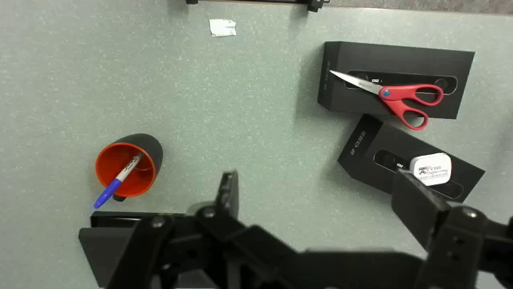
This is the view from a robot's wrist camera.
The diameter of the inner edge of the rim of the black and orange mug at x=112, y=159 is 0.084 meters.
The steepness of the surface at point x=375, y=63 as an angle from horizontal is 2 degrees.
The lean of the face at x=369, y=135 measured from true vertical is 4 degrees.
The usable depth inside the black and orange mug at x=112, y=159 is 0.073 meters.
